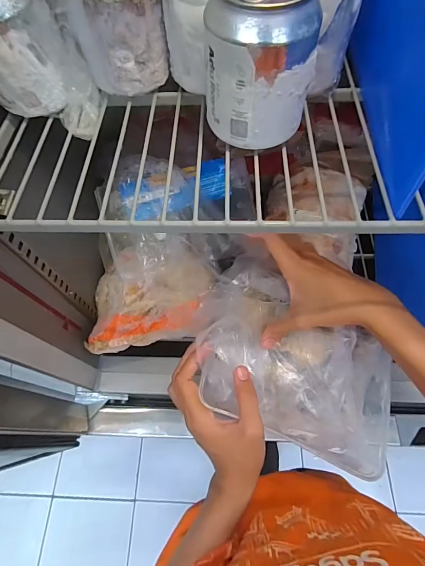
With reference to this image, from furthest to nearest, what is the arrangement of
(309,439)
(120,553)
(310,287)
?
1. (120,553)
2. (309,439)
3. (310,287)

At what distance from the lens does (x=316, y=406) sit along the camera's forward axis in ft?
1.24

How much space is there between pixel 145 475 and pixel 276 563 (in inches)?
46.39

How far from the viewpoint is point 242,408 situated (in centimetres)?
34.5

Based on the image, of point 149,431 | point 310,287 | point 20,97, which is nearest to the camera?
point 20,97

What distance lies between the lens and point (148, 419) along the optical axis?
0.53 metres

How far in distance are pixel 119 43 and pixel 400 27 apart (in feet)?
0.63

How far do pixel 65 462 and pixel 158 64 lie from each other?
1.45m

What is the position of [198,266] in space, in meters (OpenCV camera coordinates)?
(-0.018, -0.023, 0.437)

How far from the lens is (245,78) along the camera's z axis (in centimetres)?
17.6

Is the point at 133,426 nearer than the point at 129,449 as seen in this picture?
Yes

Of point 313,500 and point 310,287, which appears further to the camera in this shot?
point 313,500

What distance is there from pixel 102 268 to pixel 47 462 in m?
1.16

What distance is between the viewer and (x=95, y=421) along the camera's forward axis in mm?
532

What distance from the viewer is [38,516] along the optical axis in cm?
126.9

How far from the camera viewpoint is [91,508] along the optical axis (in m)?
1.33

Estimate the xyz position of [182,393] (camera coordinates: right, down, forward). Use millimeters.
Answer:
(-30, 112, 363)

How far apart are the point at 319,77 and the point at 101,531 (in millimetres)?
1568

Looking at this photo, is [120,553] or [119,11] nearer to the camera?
[119,11]

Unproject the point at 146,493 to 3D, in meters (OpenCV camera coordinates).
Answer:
(-0.236, 0.738, 1.288)

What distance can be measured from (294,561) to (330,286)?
215 millimetres

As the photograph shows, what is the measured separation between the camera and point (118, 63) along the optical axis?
8.92 inches

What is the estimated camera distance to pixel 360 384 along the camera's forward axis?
0.41 meters
